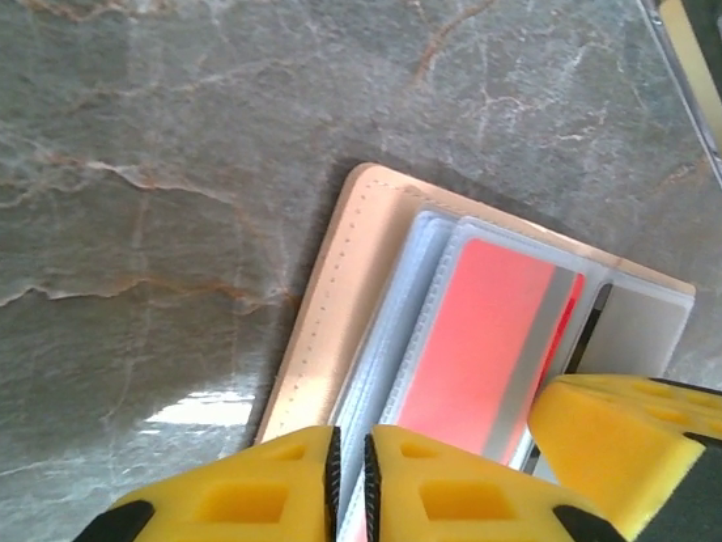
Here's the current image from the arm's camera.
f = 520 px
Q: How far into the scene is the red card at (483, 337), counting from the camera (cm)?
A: Looks like 13.2 centimetres.
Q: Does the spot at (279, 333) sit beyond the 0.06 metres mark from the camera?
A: yes
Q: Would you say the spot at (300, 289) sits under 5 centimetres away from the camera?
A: no
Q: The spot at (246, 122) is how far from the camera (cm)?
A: Somewhere near 8.8 centimetres.
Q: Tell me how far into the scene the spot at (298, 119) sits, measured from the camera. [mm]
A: Close to 93 millimetres.
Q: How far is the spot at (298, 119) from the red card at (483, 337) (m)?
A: Looks like 0.073 metres.
